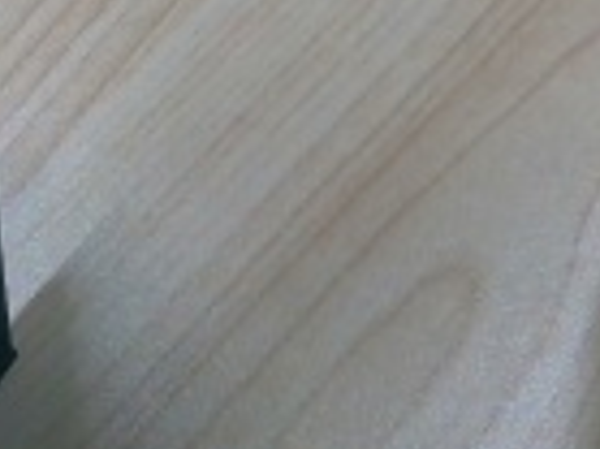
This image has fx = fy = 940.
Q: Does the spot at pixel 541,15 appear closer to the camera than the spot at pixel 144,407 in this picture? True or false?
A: False
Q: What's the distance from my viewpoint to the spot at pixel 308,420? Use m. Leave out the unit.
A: 0.106
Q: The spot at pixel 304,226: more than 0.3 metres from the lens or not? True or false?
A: False
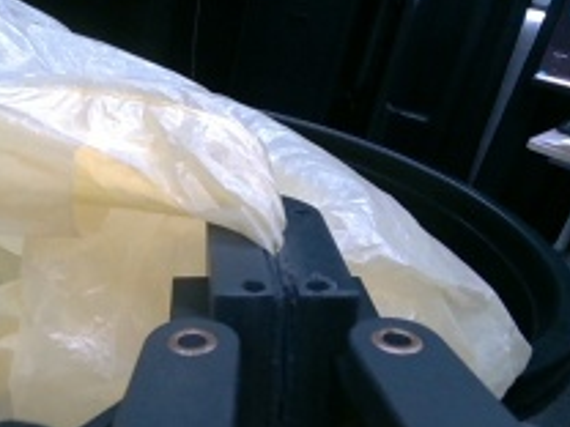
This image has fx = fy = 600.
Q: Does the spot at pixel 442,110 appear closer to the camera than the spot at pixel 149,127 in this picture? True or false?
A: False
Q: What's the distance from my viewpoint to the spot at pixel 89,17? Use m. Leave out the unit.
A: 1.453
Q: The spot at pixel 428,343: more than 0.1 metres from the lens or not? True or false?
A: False
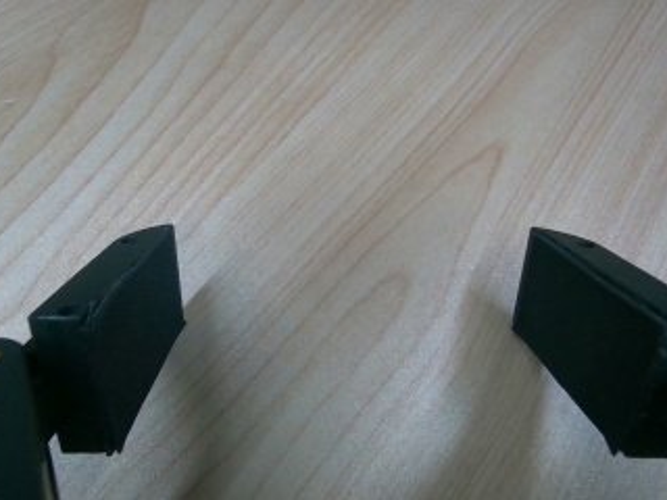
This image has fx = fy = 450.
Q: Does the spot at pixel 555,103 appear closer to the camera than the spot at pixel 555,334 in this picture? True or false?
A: False
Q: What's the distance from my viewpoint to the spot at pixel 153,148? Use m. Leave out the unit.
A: 0.128
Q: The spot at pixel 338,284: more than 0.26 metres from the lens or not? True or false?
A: False
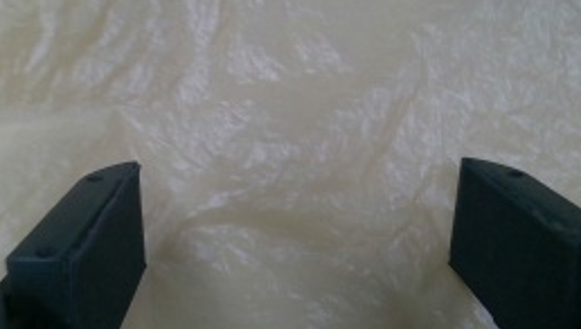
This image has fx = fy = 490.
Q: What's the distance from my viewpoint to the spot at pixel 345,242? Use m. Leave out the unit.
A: 0.138
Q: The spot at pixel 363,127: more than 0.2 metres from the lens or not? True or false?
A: False
